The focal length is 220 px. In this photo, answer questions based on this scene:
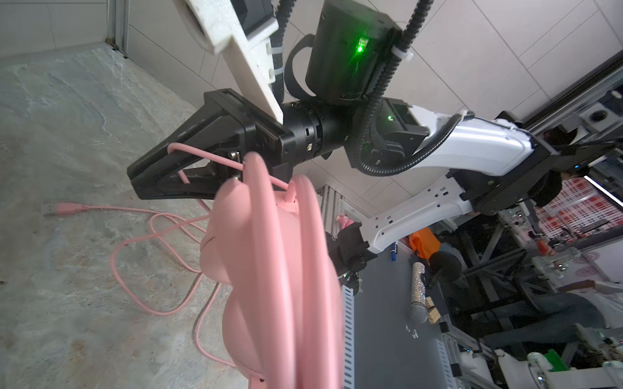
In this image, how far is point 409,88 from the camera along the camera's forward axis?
0.570 metres

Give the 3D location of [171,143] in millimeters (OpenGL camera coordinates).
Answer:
(-90, 41, -151)

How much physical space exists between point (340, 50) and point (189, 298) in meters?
0.389

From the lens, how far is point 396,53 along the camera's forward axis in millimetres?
169

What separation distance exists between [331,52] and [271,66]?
0.049 meters

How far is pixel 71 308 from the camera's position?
28.4 cm

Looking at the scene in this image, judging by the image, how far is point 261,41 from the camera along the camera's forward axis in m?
0.139

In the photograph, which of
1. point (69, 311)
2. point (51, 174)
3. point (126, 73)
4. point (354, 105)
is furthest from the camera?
point (126, 73)

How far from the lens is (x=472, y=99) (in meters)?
0.561

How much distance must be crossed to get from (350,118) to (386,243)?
1.021 feet

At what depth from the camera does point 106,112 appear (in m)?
0.463

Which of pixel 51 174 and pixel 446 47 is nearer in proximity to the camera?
pixel 51 174

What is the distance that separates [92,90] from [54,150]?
0.181 metres

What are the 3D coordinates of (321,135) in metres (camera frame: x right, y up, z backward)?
(0.020, 0.064, -0.212)

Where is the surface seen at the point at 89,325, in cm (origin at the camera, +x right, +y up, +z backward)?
(-27.7, -14.5, -28.4)

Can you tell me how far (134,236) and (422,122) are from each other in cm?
45.7

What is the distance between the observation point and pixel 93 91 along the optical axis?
47.2 cm

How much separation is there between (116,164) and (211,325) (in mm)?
336

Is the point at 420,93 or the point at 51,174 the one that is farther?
the point at 420,93

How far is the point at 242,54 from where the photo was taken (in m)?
0.133

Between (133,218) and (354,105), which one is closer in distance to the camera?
(354,105)

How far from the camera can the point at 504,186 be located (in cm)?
30.5

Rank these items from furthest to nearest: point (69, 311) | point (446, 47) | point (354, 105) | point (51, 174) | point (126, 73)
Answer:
point (126, 73), point (446, 47), point (51, 174), point (69, 311), point (354, 105)
